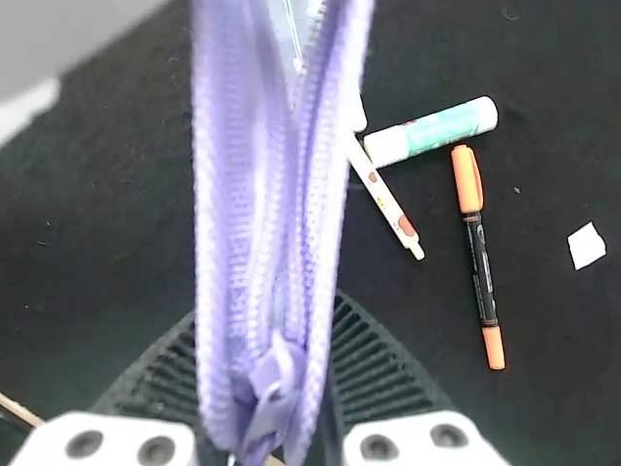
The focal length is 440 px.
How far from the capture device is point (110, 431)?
0.246 ft

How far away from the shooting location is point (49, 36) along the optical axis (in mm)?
256

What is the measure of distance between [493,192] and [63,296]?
0.27 metres

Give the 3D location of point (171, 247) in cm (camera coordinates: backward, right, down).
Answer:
(-26.3, -8.3, 0.8)

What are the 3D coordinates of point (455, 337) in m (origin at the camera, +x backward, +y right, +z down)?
(-0.282, 0.091, 0.065)

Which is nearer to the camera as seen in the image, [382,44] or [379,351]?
[379,351]

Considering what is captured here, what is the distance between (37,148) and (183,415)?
0.765ft

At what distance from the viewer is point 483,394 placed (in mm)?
284

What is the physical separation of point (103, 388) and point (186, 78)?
0.619 feet

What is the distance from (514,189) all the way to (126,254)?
0.795 feet

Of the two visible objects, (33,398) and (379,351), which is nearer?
(379,351)

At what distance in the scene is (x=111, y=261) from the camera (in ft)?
0.85

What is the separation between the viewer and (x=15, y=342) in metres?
0.26

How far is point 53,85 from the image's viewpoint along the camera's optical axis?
256 mm

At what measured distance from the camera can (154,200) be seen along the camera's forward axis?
26.2cm

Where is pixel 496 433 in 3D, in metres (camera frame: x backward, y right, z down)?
(-0.286, 0.118, 0.127)

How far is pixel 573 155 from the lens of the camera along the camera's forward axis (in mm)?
287

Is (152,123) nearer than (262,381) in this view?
No

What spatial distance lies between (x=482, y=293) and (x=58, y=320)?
0.26 m

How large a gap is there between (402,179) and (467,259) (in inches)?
2.58

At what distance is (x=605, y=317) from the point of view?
29.1 cm
